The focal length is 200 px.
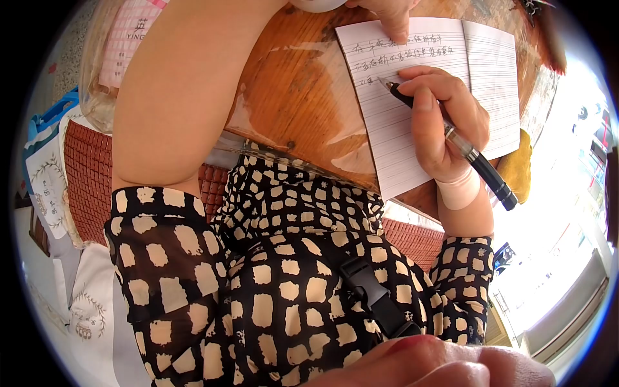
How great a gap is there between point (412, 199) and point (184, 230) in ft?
0.83

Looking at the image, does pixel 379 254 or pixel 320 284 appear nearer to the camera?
pixel 320 284

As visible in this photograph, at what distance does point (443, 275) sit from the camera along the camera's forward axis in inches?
8.62

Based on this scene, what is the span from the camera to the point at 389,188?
0.712 feet

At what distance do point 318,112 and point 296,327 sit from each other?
0.18m

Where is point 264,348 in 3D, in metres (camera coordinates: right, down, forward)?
(-0.040, 0.117, 0.116)

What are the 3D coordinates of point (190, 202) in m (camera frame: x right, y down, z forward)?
(-0.101, 0.005, 0.136)

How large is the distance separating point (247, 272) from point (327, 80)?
0.17m

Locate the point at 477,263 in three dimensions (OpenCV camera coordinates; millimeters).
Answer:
(222, 92, 194)

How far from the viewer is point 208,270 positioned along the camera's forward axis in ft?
0.40

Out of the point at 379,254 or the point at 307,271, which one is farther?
the point at 379,254

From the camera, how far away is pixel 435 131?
104mm

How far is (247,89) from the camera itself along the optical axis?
0.13 meters

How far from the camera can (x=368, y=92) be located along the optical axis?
5.77 inches

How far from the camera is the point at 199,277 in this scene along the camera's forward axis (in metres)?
0.11

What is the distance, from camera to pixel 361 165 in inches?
7.72

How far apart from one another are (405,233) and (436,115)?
0.66 metres

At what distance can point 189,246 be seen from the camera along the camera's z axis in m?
0.12

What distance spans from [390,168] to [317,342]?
18.0cm

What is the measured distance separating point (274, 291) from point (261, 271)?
0.02 m
